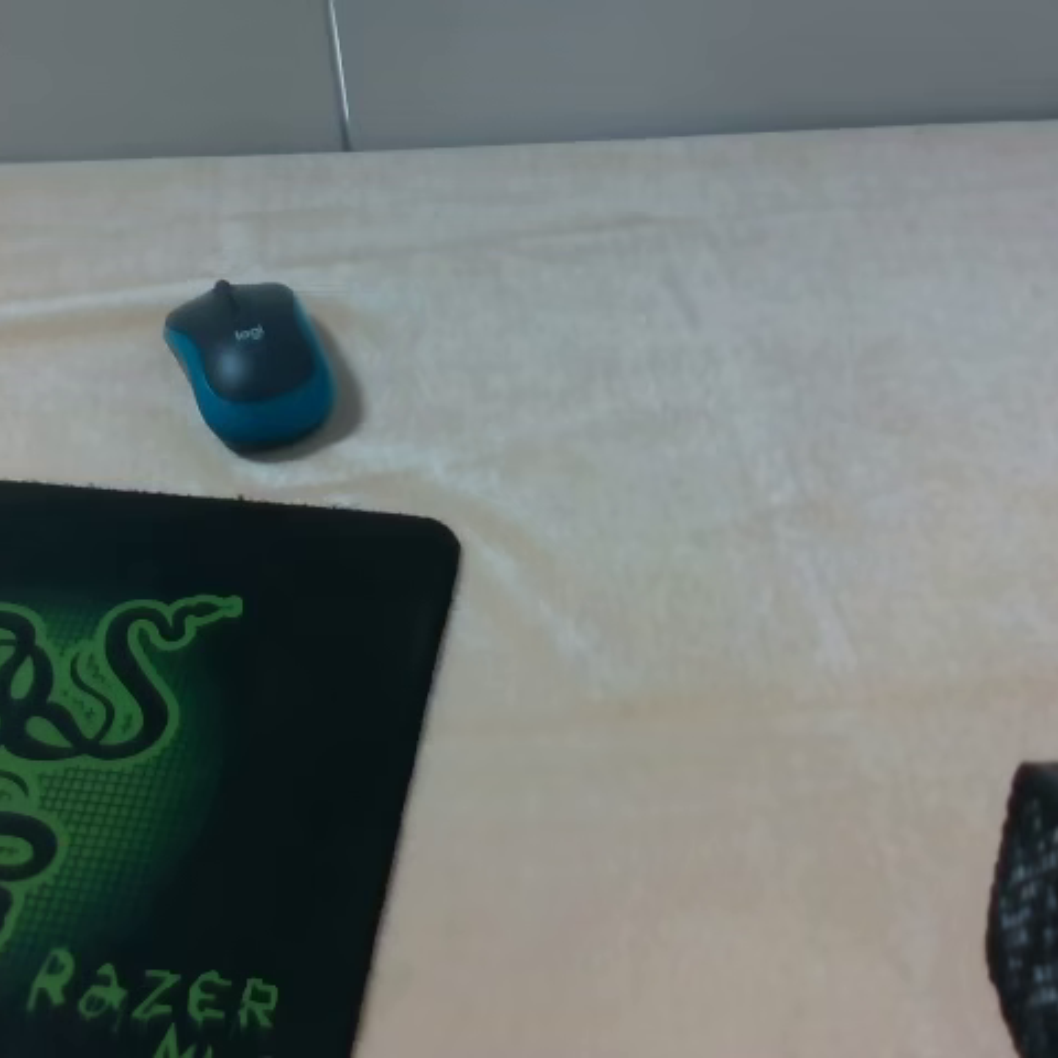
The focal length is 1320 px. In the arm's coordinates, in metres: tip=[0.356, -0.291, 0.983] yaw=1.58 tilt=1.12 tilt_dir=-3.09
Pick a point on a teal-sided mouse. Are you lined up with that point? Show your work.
Teal-sided mouse: at (250, 364)
Spot straight below the gripper: below the image
Gap right in the image ≈ -0.092 m
Gap up in the image ≈ 0.329 m
Image right, in the arm's axes = (cos(yaw), sin(yaw)) = (cos(1.58), sin(1.58)) = (-0.009, 1.000)
Image up, in the arm's axes = (-sin(yaw), cos(yaw)) = (-1.000, -0.009)
Move = gap right × image right + gap up × image up = -0.092 × (-0.009, 1.000) + 0.329 × (-1.000, -0.009) = (-0.328, -0.095) m
New position = tip + move = (0.356, -0.291) + (-0.328, -0.095) = (0.028, -0.386) m
Length of the move = √((-0.328)² + (-0.095)²) = 0.341 m
Lined up (within 0.02 m)? 0.341 ≥ 0.02, so no
